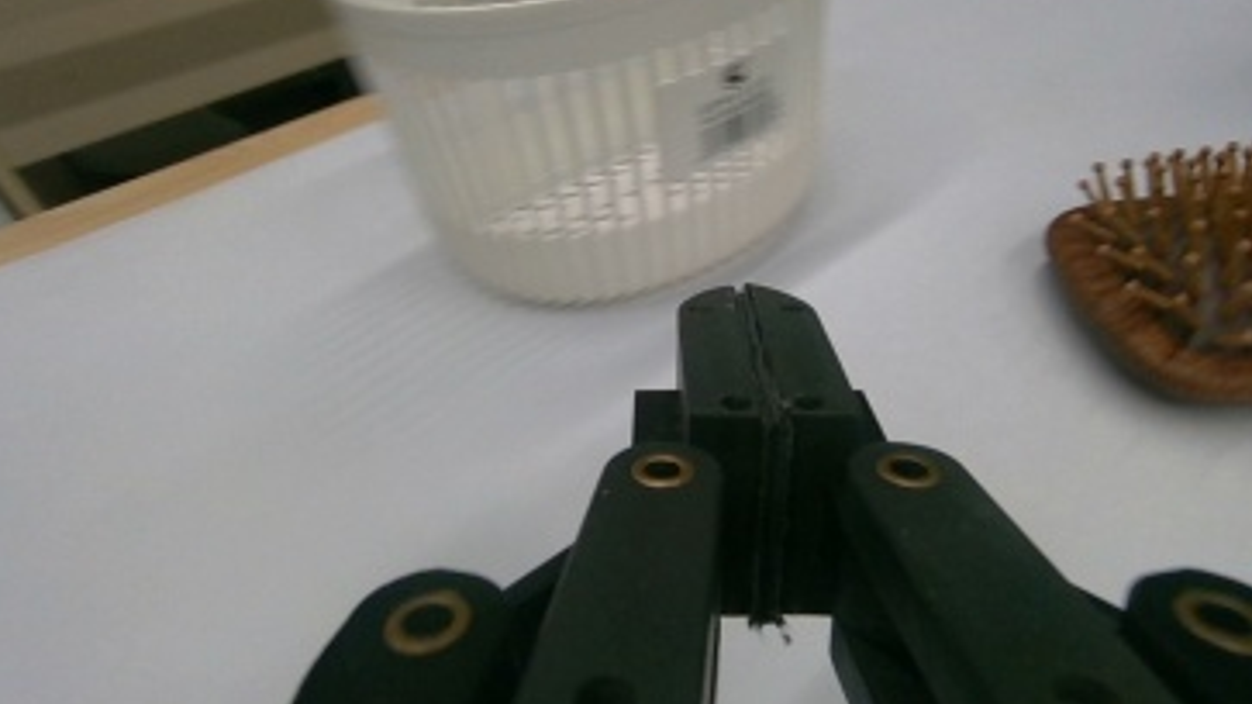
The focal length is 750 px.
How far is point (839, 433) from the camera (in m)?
0.063
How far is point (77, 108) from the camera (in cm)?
113.8
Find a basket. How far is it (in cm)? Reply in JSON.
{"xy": [584, 29], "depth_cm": 18.5}
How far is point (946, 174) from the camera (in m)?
0.286
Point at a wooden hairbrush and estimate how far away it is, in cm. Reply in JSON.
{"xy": [1222, 250], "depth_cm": 19.8}
